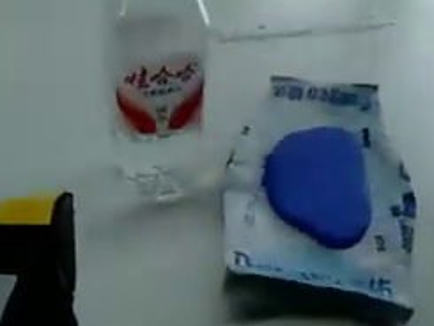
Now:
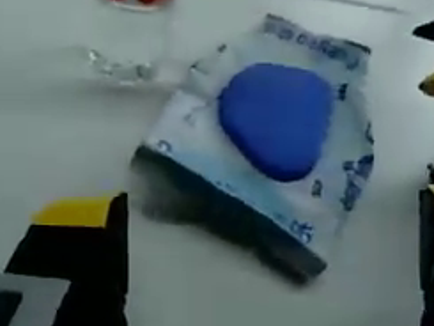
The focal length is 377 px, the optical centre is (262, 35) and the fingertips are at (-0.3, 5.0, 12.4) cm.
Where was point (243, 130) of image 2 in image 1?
[298, 211]
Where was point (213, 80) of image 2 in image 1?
[250, 168]
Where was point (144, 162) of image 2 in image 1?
[234, 286]
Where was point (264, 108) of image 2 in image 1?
[307, 181]
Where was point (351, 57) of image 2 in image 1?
[362, 98]
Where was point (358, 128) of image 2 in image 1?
[392, 170]
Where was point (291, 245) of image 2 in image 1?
[380, 306]
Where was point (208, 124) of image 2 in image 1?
[265, 217]
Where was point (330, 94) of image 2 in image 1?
[356, 144]
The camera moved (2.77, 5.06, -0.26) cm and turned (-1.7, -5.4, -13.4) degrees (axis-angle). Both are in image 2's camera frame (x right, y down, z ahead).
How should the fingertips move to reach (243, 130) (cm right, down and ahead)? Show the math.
In image 1: (298, 211)
Lens distortion: too large to triangulate
Estimated depth ~ 21.4 cm
Right of the camera = (x - centre x) * depth / focal length = (243 - 262) * 21.4 / 377 = -1.1 cm
Down from the camera = (y - centre y) * depth / focal length = (130 - 35) * 21.4 / 377 = 5.4 cm
Offset = (right, down, depth) - fingertips = (-1.1, 5.4, 21.4) - (-0.3, 5.0, 12.4) = (-0.8, 0.4, 9.0) cm
Is that point where the fingertips would close? no
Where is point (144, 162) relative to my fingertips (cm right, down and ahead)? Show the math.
In image 1: (234, 286)
Lens distortion: too large to triangulate
Estimated depth ~ 15.5 cm
Right of the camera ~ -5.3 cm
Down from the camera ~ 5.6 cm
Offset = (right, down, depth) - fingertips = (-5.3, 5.6, 15.5) - (-0.3, 5.0, 12.4) = (-5.0, 0.6, 3.1) cm
Is that point where the fingertips would close? no
